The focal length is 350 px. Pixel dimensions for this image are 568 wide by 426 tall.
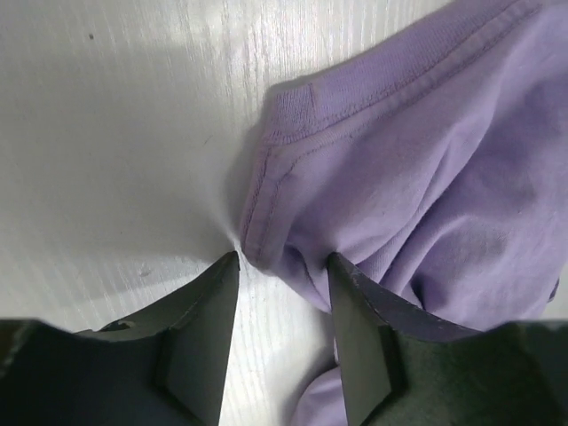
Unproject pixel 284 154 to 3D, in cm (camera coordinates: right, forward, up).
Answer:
(-0.1, 12.3, 2.2)

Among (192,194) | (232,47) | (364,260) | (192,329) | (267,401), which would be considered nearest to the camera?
(192,329)

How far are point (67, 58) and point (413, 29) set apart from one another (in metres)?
0.111

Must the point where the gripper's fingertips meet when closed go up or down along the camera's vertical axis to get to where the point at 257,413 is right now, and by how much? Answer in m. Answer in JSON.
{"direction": "down", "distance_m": 0.112}

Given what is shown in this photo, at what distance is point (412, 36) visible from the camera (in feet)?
0.404

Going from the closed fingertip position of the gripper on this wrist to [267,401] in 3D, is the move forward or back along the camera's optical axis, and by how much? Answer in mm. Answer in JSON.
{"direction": "forward", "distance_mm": 75}

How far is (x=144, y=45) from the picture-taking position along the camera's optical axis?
9.6 cm

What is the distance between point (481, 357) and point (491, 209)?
0.137 metres

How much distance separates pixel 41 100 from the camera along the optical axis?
3.65 inches

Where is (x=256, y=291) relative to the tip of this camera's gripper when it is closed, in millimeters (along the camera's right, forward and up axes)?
(-13, 17, -18)

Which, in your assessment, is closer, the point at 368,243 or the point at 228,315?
the point at 228,315

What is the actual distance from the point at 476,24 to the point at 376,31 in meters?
0.040

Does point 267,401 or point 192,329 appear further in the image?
point 267,401

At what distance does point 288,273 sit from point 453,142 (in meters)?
0.084

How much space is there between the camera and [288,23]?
4.31 inches

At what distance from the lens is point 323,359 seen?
0.224m

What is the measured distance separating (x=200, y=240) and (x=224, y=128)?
0.047 meters

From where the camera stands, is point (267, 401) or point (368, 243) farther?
point (267, 401)

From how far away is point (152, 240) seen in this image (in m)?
0.130

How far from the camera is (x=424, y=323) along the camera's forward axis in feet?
0.237

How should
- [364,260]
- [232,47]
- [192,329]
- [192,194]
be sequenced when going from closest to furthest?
[192,329] → [232,47] → [192,194] → [364,260]

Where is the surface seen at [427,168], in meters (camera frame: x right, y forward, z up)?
(0.052, 0.131, 0.019)

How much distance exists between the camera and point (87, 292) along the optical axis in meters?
0.131

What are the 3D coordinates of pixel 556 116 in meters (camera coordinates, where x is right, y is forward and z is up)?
(0.119, 0.152, 0.045)

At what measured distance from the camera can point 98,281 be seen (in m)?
0.130

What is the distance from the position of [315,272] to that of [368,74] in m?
0.080

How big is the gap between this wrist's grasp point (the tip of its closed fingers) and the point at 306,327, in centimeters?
6.9
